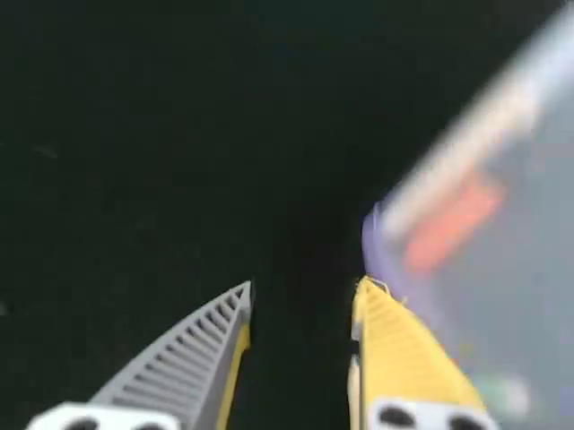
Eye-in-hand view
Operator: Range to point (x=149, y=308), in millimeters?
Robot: Roughly 216 mm
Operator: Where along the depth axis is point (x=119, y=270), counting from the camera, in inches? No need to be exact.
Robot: Roughly 9 in
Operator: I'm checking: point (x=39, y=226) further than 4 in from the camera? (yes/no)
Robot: Yes
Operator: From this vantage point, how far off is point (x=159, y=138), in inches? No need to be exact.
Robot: Roughly 10 in
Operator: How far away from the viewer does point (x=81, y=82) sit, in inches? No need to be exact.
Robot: Roughly 10 in
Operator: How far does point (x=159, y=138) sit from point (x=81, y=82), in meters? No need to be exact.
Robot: Roughly 0.06 m
